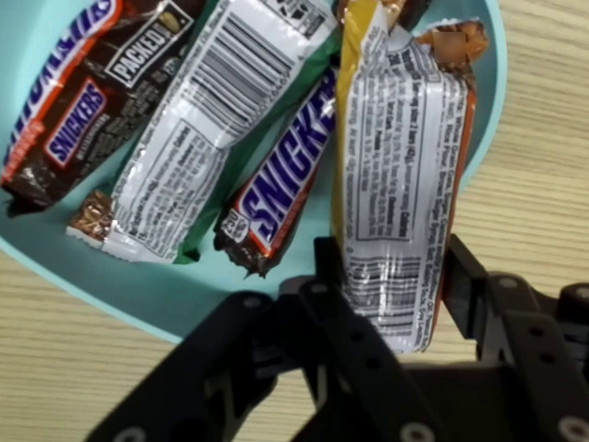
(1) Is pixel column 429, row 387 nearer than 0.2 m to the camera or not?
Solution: Yes
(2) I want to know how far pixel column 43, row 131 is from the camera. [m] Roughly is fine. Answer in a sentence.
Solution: From the viewpoint of this photo, pixel column 43, row 131 is 0.16 m away.
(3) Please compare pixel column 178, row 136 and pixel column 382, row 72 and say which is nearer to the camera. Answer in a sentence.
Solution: In this photo, of pixel column 178, row 136 and pixel column 382, row 72, the one closer to the camera is pixel column 382, row 72.
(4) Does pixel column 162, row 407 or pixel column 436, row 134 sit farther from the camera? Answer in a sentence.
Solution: Between pixel column 162, row 407 and pixel column 436, row 134, the greater distance from the camera belongs to pixel column 436, row 134.
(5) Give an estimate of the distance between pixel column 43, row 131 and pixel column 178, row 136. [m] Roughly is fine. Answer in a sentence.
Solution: The real-world distance between pixel column 43, row 131 and pixel column 178, row 136 is approximately 0.05 m.
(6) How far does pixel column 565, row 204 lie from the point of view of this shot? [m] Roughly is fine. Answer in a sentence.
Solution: Along the camera's viewing axis, pixel column 565, row 204 is 0.21 m out.
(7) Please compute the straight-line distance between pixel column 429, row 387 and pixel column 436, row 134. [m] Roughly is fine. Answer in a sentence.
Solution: The Euclidean distance from pixel column 429, row 387 to pixel column 436, row 134 measures 0.07 m.
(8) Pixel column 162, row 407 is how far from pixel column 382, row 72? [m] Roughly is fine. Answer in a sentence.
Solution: The estimated distance from pixel column 162, row 407 to pixel column 382, row 72 is 0.10 m.
